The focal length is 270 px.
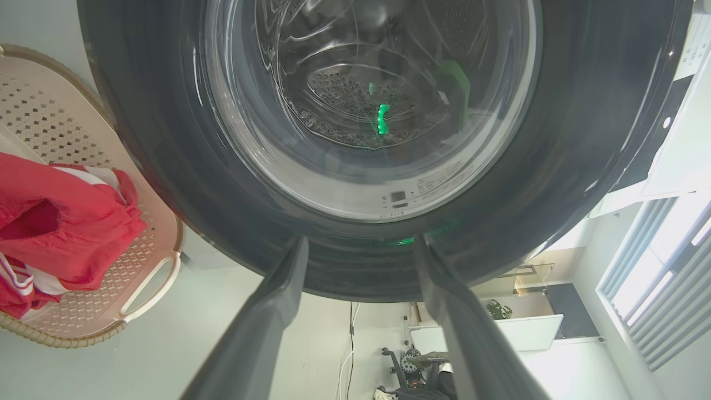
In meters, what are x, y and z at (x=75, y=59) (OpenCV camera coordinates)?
(-0.307, -0.168, 0.274)

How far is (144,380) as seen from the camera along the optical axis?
48.6 centimetres

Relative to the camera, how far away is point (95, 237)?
0.829 feet

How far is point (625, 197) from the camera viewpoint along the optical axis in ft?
1.407

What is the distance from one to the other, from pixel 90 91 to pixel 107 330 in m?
0.277

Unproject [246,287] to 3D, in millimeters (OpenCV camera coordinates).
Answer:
(-352, 238, 863)

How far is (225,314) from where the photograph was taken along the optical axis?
74.2cm

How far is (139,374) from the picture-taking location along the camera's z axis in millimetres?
477

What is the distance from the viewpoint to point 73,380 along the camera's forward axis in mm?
368

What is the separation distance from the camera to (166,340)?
543 millimetres

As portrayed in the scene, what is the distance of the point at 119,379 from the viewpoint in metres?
0.439

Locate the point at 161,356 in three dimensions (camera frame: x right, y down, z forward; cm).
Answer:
(-39.5, 29.1, 53.0)

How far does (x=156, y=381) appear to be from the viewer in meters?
0.510
